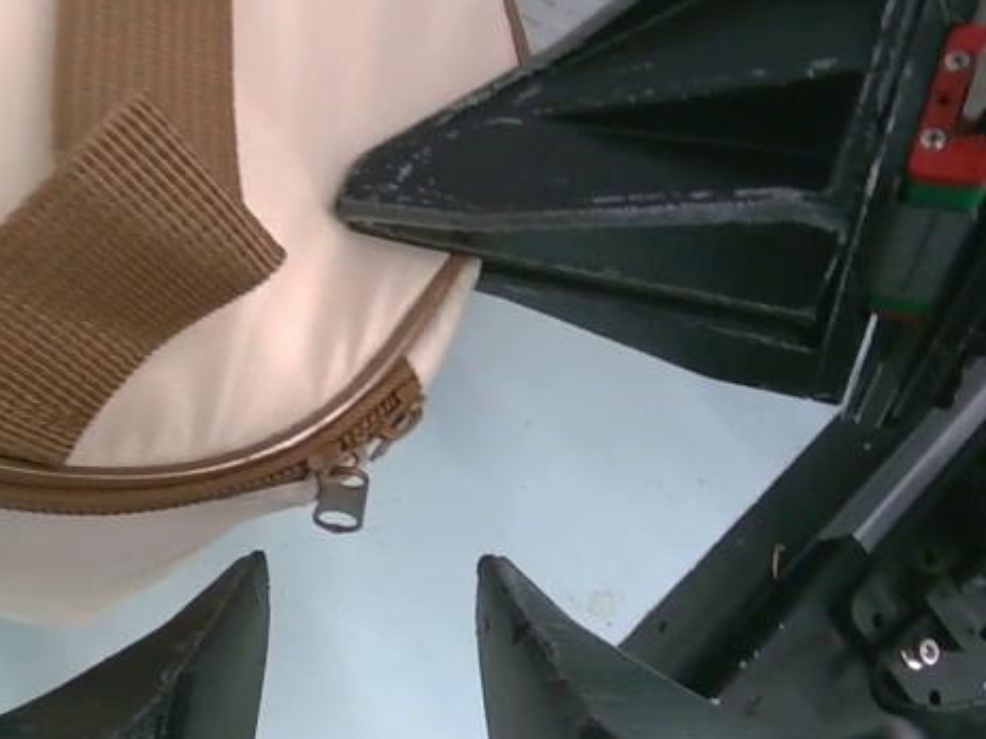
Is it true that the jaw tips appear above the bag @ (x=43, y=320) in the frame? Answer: No.
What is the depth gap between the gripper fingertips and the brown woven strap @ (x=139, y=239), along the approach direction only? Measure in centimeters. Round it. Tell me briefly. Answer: 1 centimeter forward.
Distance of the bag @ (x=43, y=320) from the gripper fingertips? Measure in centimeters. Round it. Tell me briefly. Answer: It's 7 centimeters.
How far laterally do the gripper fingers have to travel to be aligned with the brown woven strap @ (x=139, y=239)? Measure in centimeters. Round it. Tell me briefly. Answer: Something like 3 centimeters to the left.
